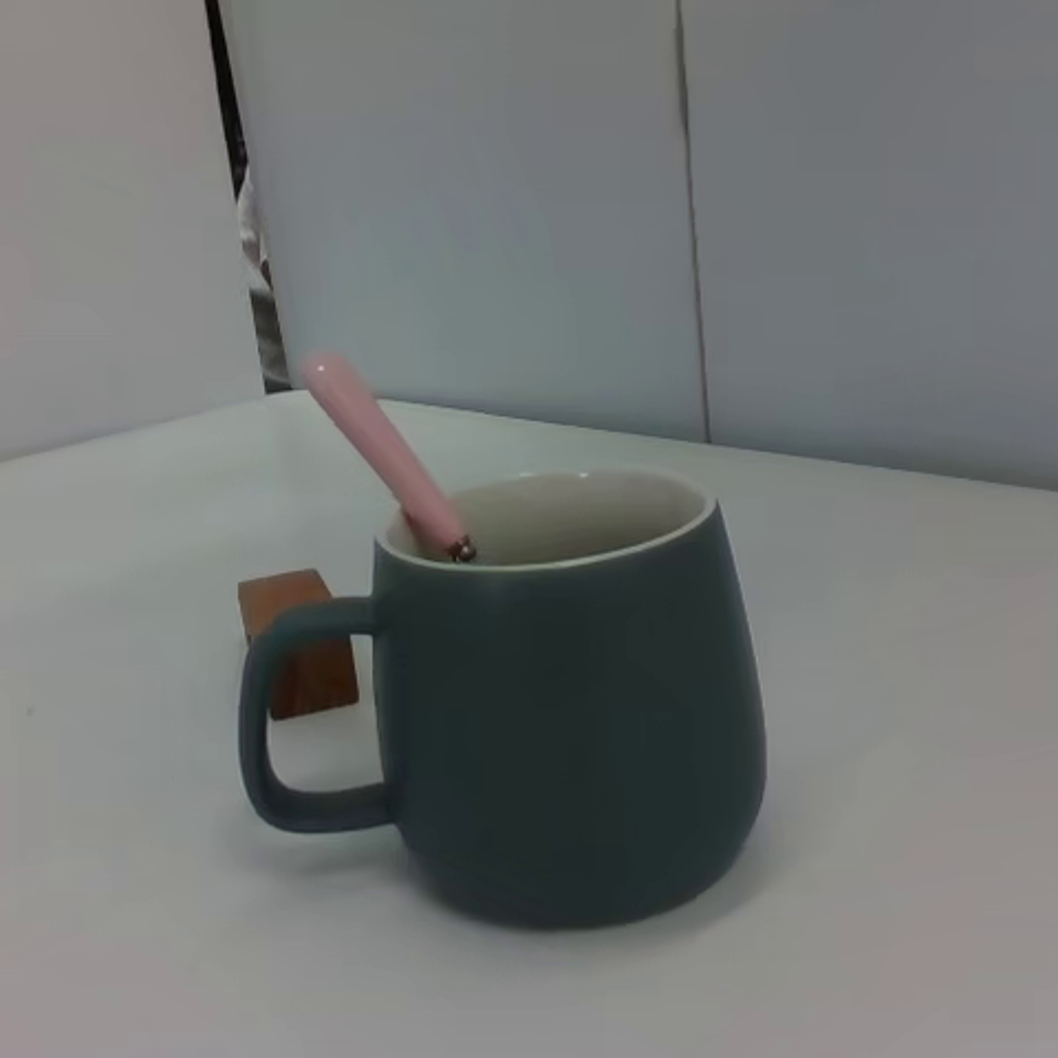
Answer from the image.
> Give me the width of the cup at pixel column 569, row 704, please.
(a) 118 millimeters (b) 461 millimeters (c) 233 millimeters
(a) 118 millimeters
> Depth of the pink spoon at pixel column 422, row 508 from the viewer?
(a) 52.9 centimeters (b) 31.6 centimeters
(b) 31.6 centimeters
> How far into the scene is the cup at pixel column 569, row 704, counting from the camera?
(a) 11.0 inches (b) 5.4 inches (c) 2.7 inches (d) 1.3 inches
(a) 11.0 inches
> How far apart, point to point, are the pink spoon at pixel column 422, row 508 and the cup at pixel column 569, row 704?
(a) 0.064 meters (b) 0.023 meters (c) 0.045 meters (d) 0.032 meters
(a) 0.064 meters
